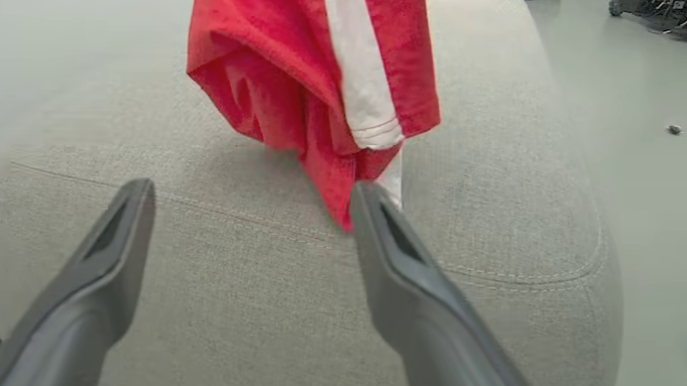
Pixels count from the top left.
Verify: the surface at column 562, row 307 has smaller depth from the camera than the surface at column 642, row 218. Yes.
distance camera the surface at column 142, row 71 Around 493 mm.
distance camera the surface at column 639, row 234 It's 1013 mm away.
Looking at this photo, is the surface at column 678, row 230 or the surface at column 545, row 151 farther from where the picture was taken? The surface at column 678, row 230 is deeper.
